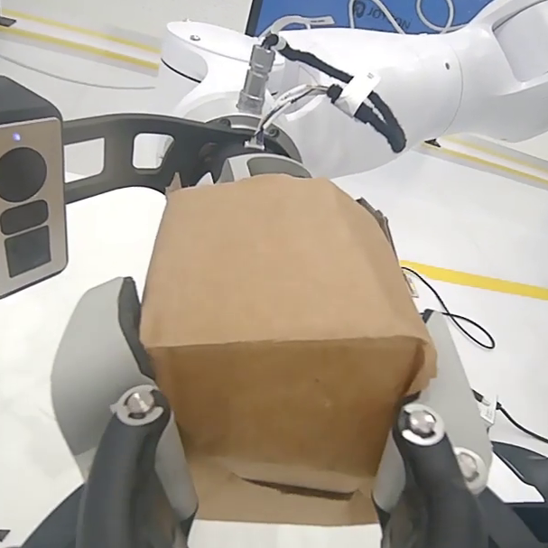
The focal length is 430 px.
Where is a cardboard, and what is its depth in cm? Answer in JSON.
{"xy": [284, 335], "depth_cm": 9.7}
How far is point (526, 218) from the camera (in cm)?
265.4
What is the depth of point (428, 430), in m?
0.088
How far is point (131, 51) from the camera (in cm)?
255.9
